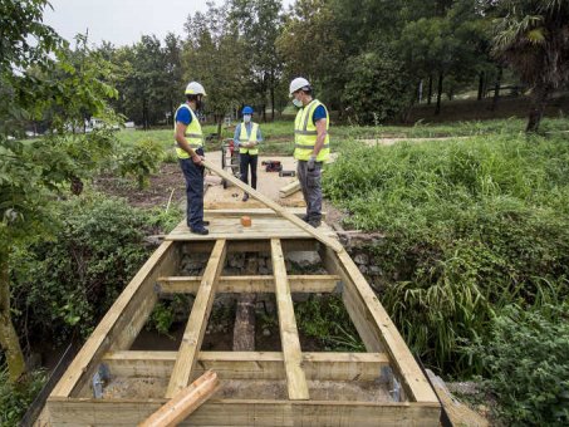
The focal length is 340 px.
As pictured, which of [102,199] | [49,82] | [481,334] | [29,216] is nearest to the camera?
[29,216]

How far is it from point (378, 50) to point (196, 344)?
22.1 meters

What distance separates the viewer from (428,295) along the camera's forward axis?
3.95m

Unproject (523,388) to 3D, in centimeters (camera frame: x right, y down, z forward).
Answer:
(160, 119, 253)

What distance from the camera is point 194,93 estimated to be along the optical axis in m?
3.74

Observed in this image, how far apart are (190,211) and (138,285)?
1.43 metres

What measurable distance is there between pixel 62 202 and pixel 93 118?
3.11m

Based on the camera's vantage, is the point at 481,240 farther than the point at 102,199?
No

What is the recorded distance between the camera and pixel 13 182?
1554mm

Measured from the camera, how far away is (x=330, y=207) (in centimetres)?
560

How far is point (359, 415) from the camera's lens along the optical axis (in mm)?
1651

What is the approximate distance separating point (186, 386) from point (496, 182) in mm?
5744

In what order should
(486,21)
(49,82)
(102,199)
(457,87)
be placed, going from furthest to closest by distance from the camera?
(457,87)
(486,21)
(102,199)
(49,82)

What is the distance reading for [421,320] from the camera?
406cm

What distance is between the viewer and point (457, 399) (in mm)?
2601

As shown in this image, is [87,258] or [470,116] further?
[470,116]

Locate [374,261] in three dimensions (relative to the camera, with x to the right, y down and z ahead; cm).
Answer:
(111, 61, 448)

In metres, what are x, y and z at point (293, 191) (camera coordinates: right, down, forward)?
(0.11, -0.37, 5.79)

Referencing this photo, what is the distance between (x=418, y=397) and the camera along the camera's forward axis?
1.72 metres

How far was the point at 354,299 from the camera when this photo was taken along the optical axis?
2.87 m

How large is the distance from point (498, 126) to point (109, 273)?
51.2ft

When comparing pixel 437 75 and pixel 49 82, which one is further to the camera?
pixel 437 75

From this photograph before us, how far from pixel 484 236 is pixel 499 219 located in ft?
1.38
